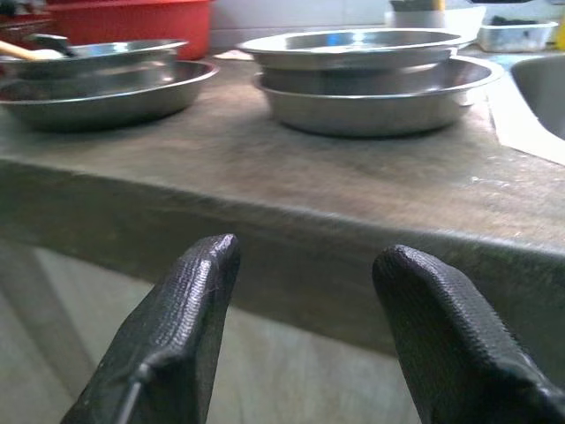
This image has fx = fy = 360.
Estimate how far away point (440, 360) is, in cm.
6.8
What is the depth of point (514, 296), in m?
0.13
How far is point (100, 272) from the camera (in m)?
0.29
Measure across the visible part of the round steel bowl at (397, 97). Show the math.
Real span ≈ 12.5 cm
Edges: (272, 109), (477, 91)
Span in pixels = √((477 − 272)² + (109 − 91)²) = 206 px
